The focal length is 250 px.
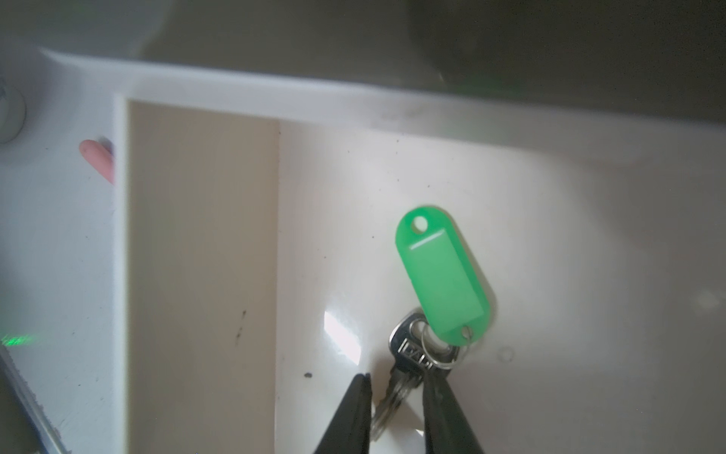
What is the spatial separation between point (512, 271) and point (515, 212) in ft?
0.063

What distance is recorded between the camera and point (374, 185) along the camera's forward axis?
9.7cm

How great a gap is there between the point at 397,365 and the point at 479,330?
3.6 centimetres

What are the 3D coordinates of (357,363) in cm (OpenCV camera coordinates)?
(-0.5, 5.1, 10.6)

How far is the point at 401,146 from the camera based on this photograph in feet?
0.312

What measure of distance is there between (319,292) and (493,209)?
0.233 feet

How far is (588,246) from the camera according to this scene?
85mm

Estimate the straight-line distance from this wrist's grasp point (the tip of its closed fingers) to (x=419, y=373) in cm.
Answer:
1.7

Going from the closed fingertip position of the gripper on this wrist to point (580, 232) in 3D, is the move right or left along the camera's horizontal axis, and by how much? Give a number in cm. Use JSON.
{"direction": "right", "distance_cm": 6.6}

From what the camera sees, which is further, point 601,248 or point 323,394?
point 323,394

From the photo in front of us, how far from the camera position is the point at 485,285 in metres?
0.090

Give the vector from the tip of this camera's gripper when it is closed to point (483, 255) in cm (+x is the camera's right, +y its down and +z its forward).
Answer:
(3.5, -4.3, -0.4)

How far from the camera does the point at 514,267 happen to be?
8.9 centimetres

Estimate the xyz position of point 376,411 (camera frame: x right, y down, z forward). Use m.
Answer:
(0.003, 0.069, 0.105)

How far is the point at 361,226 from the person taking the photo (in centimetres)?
9.7

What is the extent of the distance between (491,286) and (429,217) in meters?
0.032

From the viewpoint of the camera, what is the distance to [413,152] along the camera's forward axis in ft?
0.310

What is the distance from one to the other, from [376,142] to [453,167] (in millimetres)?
30

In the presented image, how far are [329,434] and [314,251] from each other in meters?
0.056

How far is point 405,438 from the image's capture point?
4.13 inches

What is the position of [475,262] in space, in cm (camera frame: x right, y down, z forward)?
(3.7, 1.0, 9.0)

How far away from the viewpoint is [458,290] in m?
0.093
